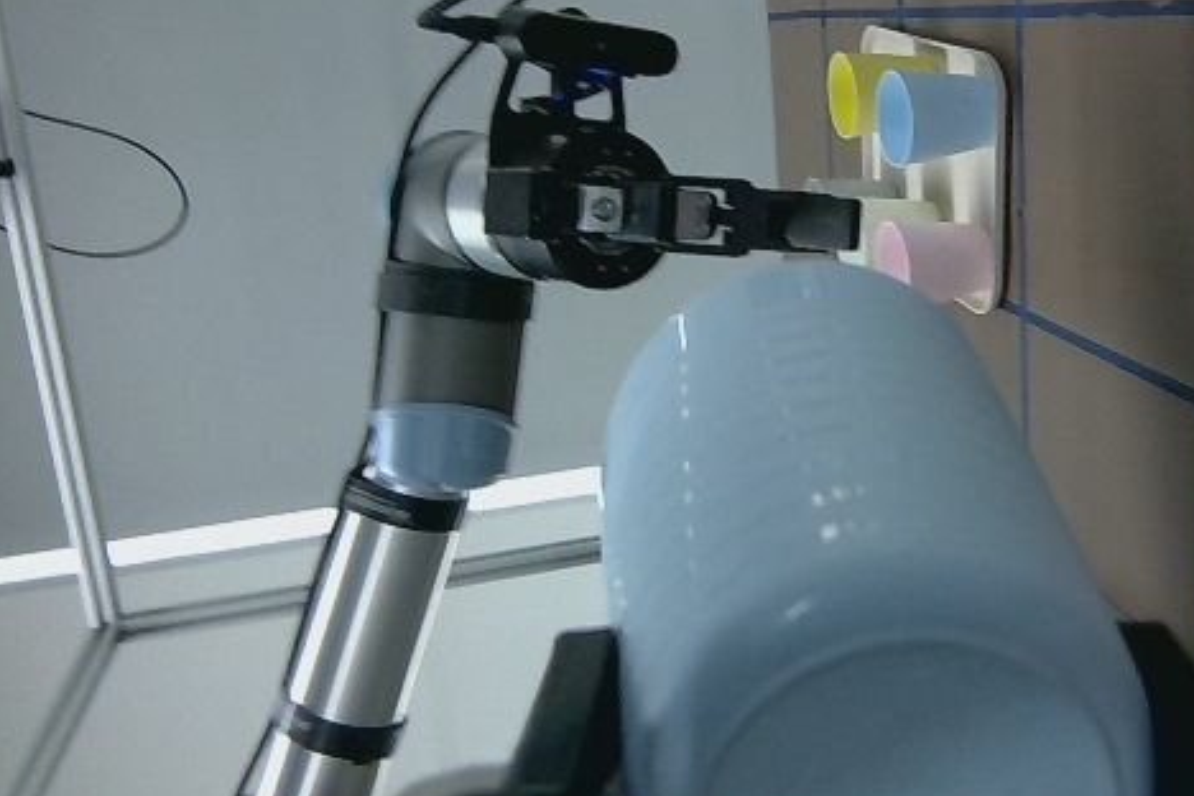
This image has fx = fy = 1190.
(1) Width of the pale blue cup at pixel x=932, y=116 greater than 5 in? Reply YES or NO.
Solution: NO
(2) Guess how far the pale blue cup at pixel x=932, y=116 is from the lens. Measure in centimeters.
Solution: It's about 92 cm away.
